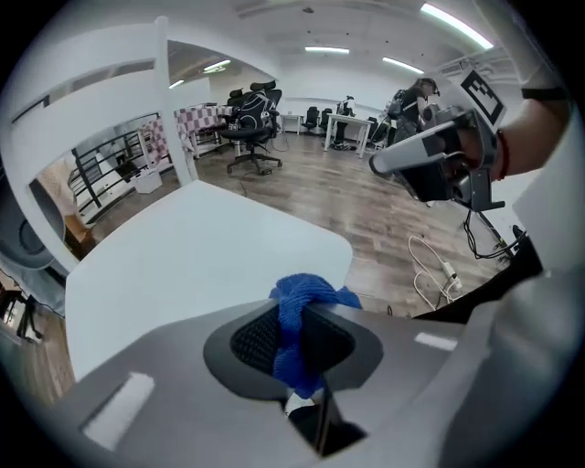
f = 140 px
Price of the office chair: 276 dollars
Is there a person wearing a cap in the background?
Yes, someone in a dark cap is standing in the background.
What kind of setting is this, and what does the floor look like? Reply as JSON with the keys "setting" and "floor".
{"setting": "indoor workspace", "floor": "wood-look planks"}
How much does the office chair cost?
276 dollars
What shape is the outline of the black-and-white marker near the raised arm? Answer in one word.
Square
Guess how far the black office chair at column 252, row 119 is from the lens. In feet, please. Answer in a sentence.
It's 4.1 ft away.
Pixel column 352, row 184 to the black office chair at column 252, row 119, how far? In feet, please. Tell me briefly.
4.3 ft
